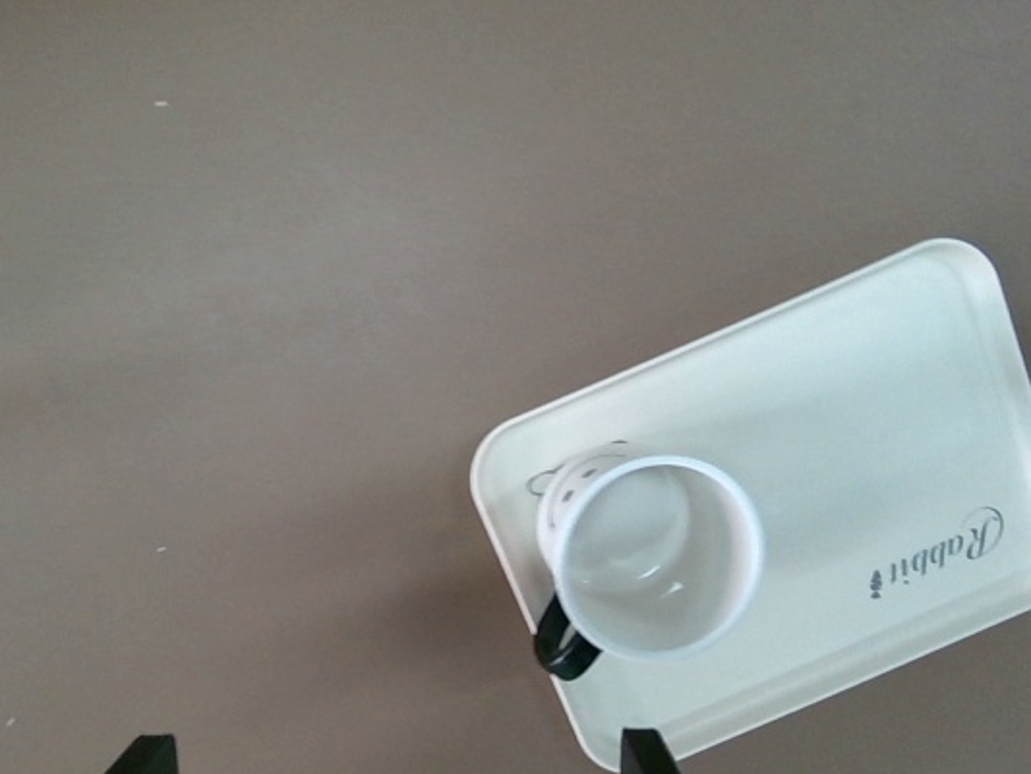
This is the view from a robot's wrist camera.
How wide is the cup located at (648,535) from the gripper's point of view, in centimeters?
9.7 centimeters

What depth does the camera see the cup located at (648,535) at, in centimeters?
41.6 centimeters

